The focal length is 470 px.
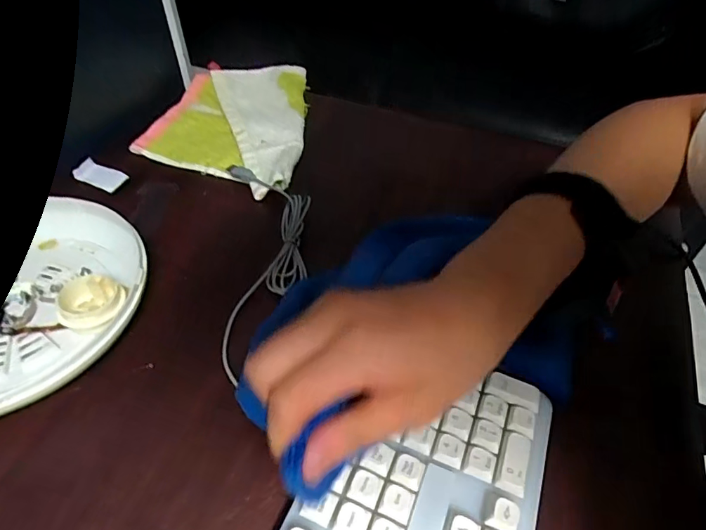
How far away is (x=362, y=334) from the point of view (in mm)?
195

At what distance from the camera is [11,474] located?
0.283 m

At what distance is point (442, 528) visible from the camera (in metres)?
0.259

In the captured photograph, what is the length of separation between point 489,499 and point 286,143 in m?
0.392

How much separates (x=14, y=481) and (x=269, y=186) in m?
0.301

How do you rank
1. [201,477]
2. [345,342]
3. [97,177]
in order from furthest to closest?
[97,177] → [201,477] → [345,342]

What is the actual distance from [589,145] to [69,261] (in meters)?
0.425

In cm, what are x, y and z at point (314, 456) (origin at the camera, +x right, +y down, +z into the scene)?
(-1.6, 7.9, 19.6)

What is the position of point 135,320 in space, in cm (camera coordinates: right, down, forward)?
(-16.9, 4.3, 36.6)

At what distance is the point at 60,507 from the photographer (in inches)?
10.76

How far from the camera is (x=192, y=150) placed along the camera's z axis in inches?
20.54

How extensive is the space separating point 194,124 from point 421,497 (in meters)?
0.471

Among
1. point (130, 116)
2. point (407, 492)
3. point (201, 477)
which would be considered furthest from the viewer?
point (130, 116)

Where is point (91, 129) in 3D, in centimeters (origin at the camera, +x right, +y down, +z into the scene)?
(-33.4, -17.2, 60.1)

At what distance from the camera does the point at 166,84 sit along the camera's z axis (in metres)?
0.591

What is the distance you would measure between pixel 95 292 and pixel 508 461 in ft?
1.036

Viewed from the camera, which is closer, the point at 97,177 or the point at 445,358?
the point at 445,358

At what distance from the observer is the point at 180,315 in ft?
1.232

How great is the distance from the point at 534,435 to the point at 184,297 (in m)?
0.278

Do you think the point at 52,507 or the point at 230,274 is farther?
the point at 230,274

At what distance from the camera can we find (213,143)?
0.530 meters

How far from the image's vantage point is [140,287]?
347 mm

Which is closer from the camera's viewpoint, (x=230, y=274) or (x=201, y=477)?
(x=201, y=477)
